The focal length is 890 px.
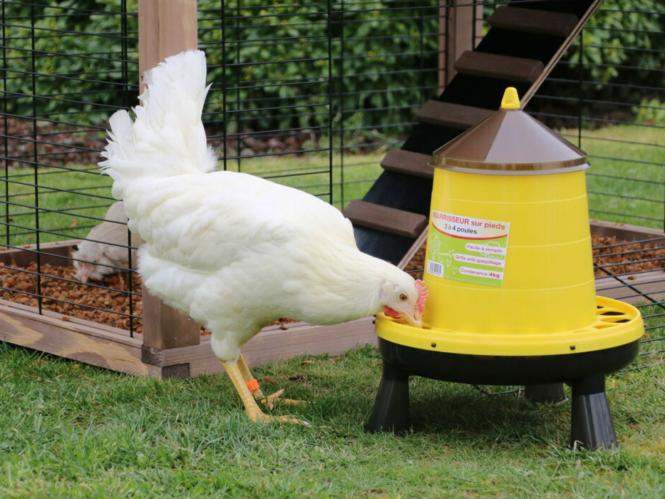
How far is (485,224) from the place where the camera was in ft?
10.3

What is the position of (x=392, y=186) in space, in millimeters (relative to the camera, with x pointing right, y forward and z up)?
(336, 5010, 354)

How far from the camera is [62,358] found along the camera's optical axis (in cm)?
439

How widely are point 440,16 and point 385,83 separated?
14.9 ft

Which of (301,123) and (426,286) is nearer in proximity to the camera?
(426,286)

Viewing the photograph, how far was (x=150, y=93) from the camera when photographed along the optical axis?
369cm

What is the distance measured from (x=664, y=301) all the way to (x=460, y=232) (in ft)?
6.62

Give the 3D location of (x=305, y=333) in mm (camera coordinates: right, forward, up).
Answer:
(-134, 4426, -419)

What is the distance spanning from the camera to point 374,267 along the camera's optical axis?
336 centimetres

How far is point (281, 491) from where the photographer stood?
2.85m

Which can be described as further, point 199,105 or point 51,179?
point 51,179

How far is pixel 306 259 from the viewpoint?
10.8ft

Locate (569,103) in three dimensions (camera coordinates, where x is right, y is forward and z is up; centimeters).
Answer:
(299, 1128, 185)

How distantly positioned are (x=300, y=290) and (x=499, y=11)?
2637 millimetres

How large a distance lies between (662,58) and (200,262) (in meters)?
9.44

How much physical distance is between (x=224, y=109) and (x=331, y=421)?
4.90 feet

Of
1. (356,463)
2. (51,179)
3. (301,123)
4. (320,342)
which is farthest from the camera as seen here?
(301,123)

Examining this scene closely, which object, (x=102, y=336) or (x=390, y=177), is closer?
(x=102, y=336)

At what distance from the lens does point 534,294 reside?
10.3 feet

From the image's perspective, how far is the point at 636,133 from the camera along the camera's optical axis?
10305 mm

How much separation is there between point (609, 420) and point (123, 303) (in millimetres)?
2873

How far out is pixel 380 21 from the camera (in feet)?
31.9

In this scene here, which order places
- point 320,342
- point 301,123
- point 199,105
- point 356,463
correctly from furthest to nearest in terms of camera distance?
point 301,123, point 320,342, point 199,105, point 356,463
